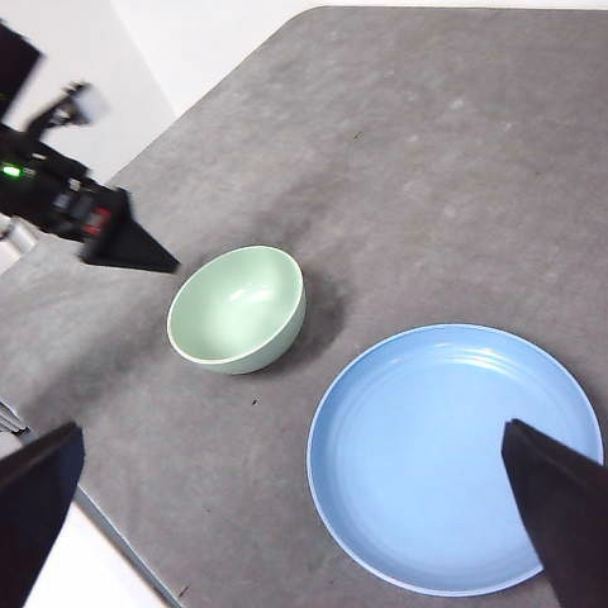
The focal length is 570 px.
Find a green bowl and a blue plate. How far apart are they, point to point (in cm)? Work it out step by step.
Green bowl: at (236, 316), depth ≈ 58.2 cm
Blue plate: at (407, 478), depth ≈ 41.1 cm
Difference across the image ≈ 17.9 cm
Depth difference = 58.2 − 41.1 = 17.1 cm
Straight-line distance = √(difference across the image² + depth difference²) = √(17.9² + 17.1²) = 24.8 cm
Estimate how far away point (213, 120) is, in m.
0.852
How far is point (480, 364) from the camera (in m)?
0.443
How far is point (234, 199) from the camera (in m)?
0.709
